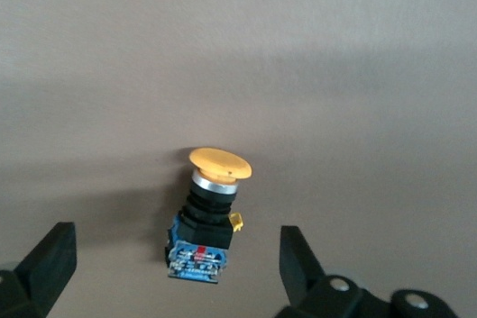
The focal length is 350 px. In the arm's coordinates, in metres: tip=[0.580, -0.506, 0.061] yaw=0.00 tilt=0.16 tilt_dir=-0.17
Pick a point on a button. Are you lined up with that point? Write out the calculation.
Button: pixel (208, 215)
Where the gripper would land: (168, 196)
Offset right in the picture ≈ 0.022 m
Offset up in the picture ≈ -0.004 m
Picture right, in the arm's axes = (cos(yaw), sin(yaw)) = (cos(0.00), sin(0.00)) = (1.000, 0.000)
Picture up, in the arm's axes = (-sin(yaw), cos(yaw)) = (0.000, 1.000)
Move = offset right × picture right + offset up × picture up = 0.022 × (1.000, 0.000) + (-0.004) × (0.000, 1.000) = (0.022, -0.004) m
Target = tip + move = (0.580, -0.506) + (0.022, -0.004) = (0.602, -0.510) m
Distance to move = √(0.022² + (-0.004)²) = 0.022 m
Lined up (within 0.02 m)? 0.022 ≥ 0.02, so no
